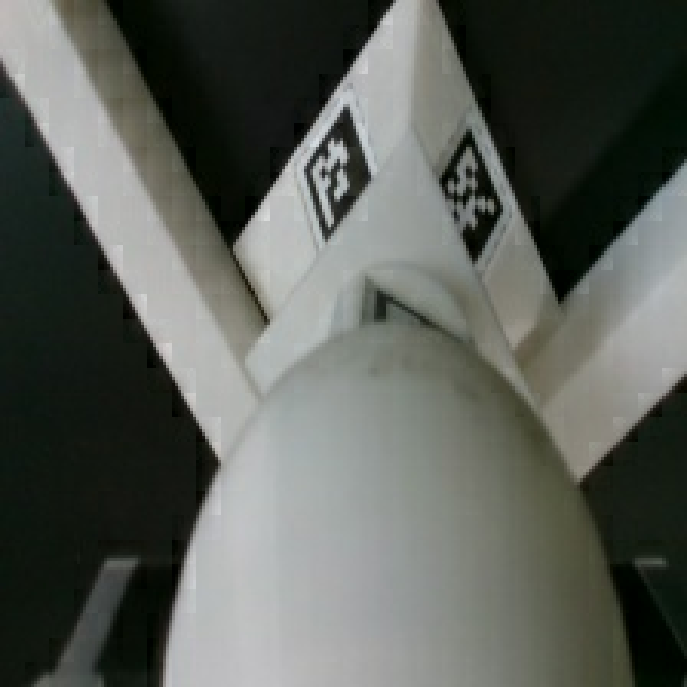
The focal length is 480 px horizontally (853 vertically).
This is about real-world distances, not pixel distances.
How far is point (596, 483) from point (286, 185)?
14.0 centimetres

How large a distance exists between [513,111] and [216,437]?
0.407 ft

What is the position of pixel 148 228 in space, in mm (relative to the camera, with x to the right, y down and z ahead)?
(-67, -21, 162)

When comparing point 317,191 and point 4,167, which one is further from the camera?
point 4,167

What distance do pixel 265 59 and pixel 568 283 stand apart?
12.1 centimetres

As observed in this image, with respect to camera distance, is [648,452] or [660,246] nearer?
[660,246]

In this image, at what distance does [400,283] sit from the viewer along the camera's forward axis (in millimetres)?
118

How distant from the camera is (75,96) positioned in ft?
0.51

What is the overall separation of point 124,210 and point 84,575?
123mm

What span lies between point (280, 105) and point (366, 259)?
0.07 meters

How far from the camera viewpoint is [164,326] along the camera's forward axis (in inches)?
6.60

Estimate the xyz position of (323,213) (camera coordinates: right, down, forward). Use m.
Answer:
(-0.009, -0.024, 0.167)

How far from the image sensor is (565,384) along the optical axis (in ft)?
0.52

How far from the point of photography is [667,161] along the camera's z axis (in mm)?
170

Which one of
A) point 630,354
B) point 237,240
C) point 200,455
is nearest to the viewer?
point 630,354

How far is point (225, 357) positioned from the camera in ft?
0.55

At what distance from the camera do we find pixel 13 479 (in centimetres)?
22.5

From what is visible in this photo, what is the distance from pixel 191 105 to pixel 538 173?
0.13 metres

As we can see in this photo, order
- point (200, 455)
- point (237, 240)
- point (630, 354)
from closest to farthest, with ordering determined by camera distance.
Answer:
point (630, 354) < point (237, 240) < point (200, 455)

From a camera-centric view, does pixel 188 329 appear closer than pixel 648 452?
Yes

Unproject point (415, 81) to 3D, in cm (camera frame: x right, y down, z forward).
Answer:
(2.2, -4.7, 15.7)

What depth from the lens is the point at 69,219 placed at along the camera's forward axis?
0.642 ft

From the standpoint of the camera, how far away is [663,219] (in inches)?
6.36
